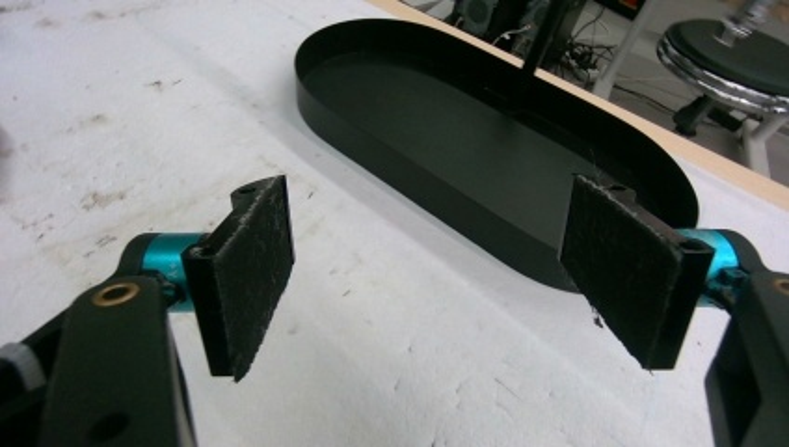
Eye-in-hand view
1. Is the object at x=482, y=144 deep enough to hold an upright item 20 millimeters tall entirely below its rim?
Yes.
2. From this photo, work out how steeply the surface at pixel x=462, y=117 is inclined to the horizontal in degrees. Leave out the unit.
2
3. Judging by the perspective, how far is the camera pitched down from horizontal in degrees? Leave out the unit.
49
